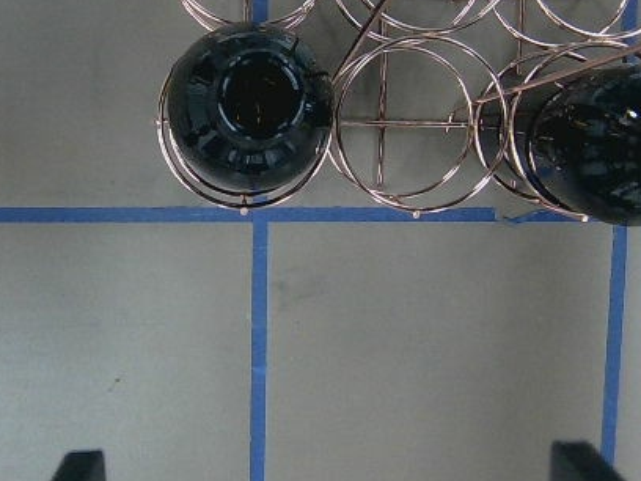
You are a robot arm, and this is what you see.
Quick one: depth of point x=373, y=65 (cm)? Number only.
46.1
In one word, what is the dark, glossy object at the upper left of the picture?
Bottle
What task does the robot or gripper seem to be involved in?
It seems to be placing bottles in a wire rack or taking them out.
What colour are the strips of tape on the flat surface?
Blue
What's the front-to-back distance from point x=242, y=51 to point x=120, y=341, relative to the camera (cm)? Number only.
18.8
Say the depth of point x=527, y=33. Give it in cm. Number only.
46.7
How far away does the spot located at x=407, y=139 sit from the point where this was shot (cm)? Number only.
47.3
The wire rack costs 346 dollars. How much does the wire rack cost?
346 dollars
